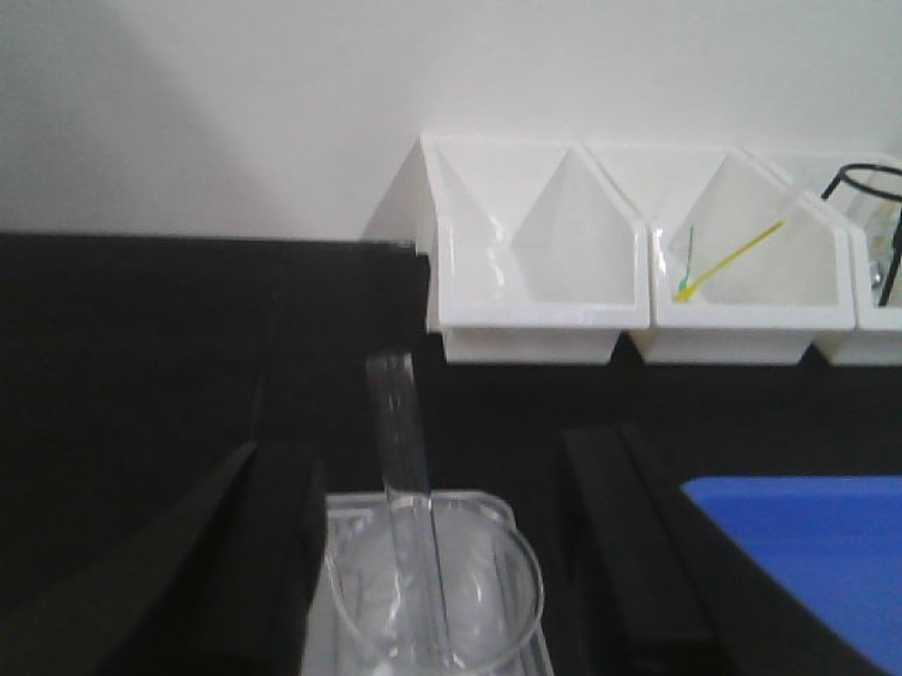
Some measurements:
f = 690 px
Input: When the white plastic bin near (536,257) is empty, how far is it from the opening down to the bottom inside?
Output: approx. 10.6 cm
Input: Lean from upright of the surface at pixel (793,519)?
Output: approx. 18 degrees
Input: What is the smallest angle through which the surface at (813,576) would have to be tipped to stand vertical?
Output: approx. 84 degrees
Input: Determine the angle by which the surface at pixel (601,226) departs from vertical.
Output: approx. 9 degrees
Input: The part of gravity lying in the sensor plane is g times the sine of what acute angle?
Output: approx. 55 degrees
